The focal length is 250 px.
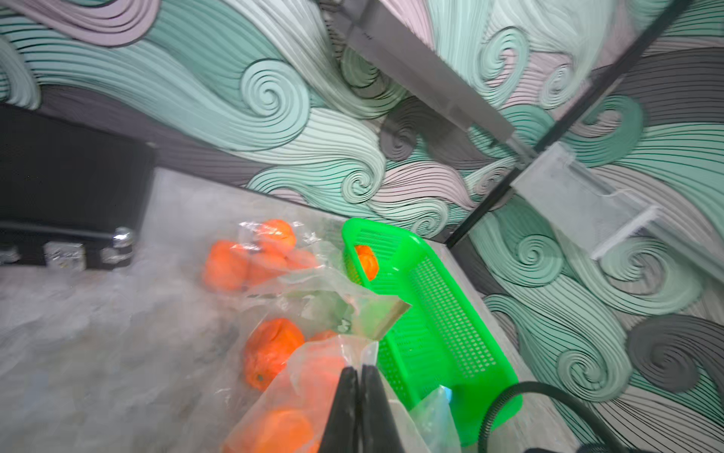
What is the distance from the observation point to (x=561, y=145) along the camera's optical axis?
699 mm

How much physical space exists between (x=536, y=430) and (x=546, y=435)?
0.032 m

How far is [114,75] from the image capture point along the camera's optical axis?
409 mm

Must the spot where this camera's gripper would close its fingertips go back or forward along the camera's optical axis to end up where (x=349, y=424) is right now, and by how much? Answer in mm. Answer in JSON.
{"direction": "back", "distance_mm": 28}

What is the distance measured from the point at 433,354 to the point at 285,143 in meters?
0.519

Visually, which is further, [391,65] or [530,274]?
[530,274]

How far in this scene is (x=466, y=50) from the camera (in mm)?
538

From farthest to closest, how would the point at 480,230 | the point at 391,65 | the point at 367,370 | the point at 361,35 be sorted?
1. the point at 480,230
2. the point at 391,65
3. the point at 361,35
4. the point at 367,370

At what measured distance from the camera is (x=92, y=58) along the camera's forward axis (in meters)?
0.389

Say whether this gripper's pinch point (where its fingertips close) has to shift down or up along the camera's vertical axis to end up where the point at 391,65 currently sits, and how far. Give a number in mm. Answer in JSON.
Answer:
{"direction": "up", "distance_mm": 288}

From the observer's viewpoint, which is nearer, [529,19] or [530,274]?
[529,19]

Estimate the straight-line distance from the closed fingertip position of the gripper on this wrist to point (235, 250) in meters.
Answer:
0.307

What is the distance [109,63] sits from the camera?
1.305 ft

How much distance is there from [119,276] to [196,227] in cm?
12.5

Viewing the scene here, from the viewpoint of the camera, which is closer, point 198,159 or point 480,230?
point 198,159

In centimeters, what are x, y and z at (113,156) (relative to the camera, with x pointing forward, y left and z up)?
(35.0, 33.7, 9.7)

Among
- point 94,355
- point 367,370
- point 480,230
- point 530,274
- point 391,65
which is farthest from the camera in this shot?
point 480,230

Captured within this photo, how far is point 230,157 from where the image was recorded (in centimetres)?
54.3

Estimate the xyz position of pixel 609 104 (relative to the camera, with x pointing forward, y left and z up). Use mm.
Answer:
(675, -673, 316)

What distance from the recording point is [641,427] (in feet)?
1.807

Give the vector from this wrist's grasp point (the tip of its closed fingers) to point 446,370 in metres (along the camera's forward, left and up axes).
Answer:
(0.396, -0.172, -0.202)

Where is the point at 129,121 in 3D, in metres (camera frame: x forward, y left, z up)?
(0.451, 0.407, 0.183)

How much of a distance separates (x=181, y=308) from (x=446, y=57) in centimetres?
63.9

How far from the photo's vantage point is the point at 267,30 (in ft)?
1.415

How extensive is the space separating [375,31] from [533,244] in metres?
0.724

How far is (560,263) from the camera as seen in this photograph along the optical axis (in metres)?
0.712

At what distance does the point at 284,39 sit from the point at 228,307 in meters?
0.430
